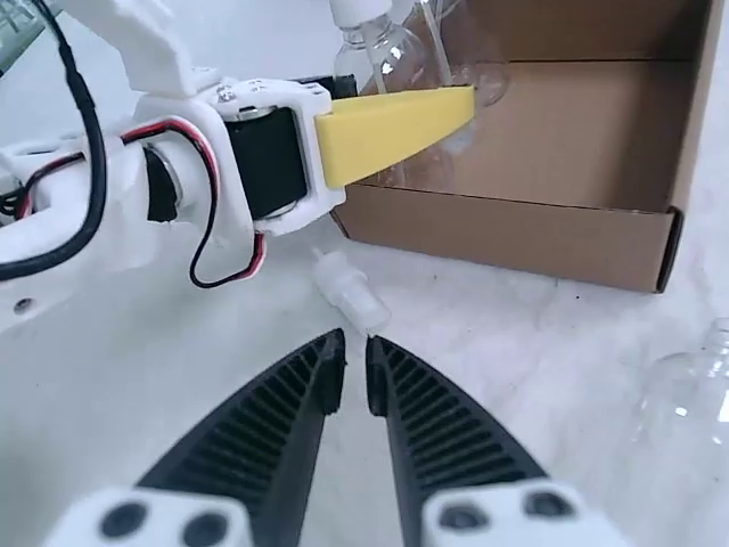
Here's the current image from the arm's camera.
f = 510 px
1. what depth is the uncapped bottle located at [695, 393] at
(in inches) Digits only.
7.4
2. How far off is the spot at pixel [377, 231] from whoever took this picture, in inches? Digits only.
10.1
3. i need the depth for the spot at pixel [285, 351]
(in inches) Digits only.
9.9
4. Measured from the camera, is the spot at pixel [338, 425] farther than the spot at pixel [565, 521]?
Yep.
